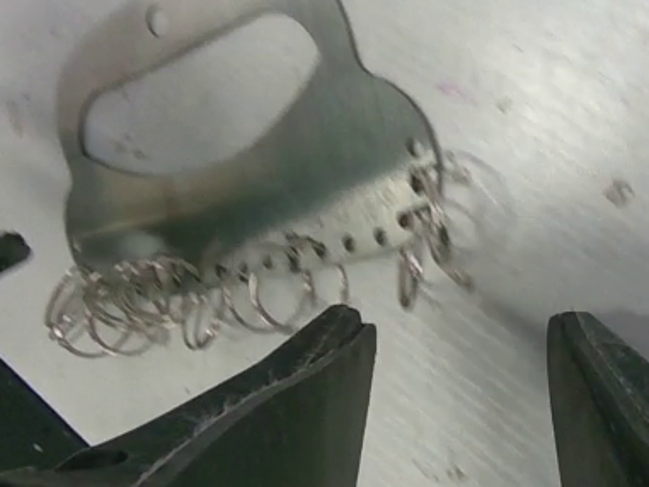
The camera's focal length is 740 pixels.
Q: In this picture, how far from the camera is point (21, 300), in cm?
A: 30.5 centimetres
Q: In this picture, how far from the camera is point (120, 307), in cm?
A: 26.3 centimetres
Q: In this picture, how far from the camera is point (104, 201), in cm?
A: 25.2 centimetres
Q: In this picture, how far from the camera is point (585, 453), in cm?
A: 9.0 centimetres
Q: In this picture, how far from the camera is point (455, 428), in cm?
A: 18.2 centimetres
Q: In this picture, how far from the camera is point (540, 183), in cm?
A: 14.9 centimetres
